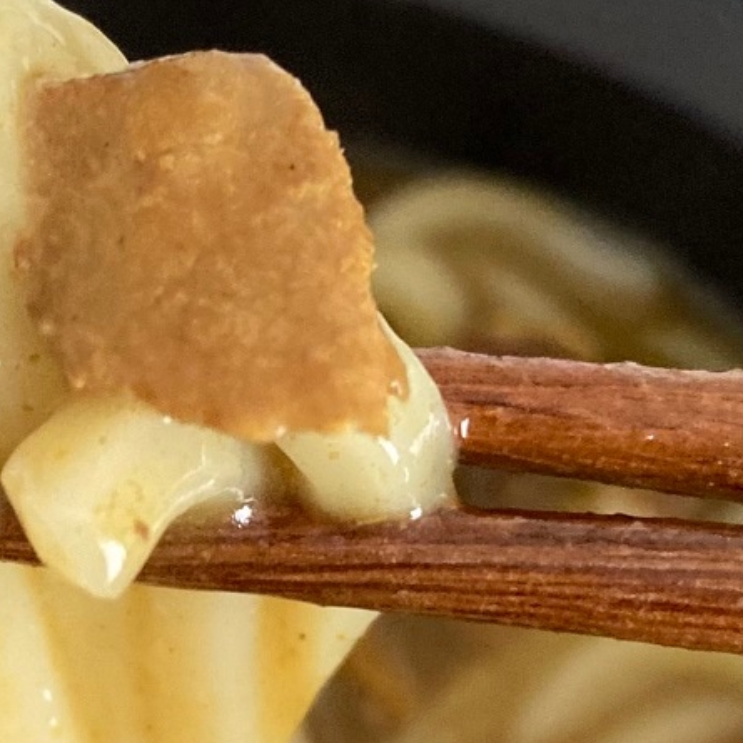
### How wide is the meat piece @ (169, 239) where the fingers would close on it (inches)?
0.8 inches

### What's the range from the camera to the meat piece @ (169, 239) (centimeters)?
15.2 centimeters

